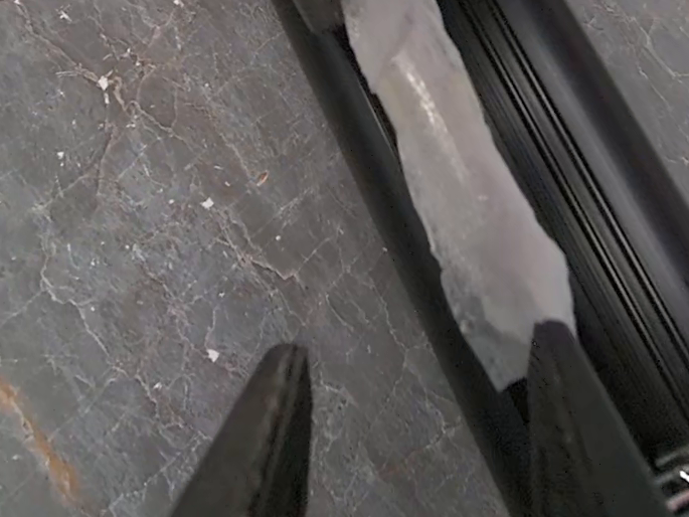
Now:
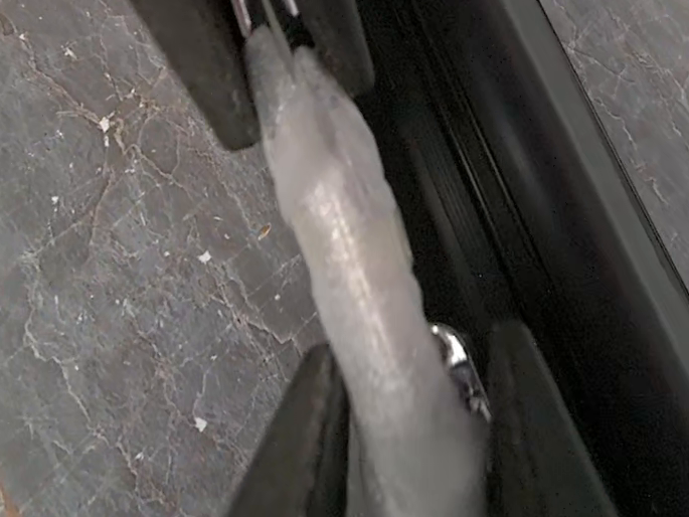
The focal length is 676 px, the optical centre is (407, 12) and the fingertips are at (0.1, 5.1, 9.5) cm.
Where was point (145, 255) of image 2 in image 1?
[150, 204]
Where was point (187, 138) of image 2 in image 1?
[184, 93]
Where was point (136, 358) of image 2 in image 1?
[148, 298]
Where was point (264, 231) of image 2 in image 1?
[262, 178]
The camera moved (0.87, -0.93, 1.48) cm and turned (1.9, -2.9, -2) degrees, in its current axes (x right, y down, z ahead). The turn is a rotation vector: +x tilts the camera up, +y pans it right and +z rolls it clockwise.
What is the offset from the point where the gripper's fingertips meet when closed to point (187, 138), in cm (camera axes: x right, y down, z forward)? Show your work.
In image 1: (184, 93)
Lens distortion: small, but non-square pixels can throw off triangulation
Depth ≈ 28.4 cm
Right of the camera ≈ -9.2 cm
Down from the camera ≈ 4.9 cm
Offset = (right, down, depth) - fingertips = (-9.2, 4.9, 28.4) - (0.1, 5.1, 9.5) = (-9.3, -0.2, 18.9) cm
Between the fingers? no
